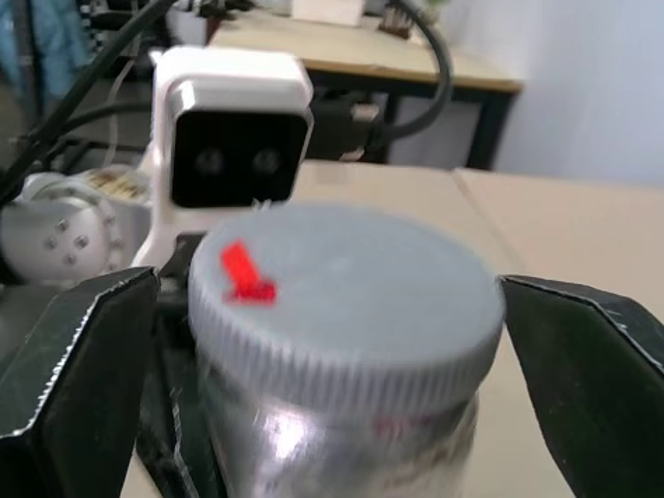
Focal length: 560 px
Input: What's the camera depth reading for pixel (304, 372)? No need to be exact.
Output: 0.08 m
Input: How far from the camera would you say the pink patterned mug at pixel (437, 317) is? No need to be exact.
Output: Pink patterned mug not found
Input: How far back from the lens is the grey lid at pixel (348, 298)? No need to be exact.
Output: 0.09 m
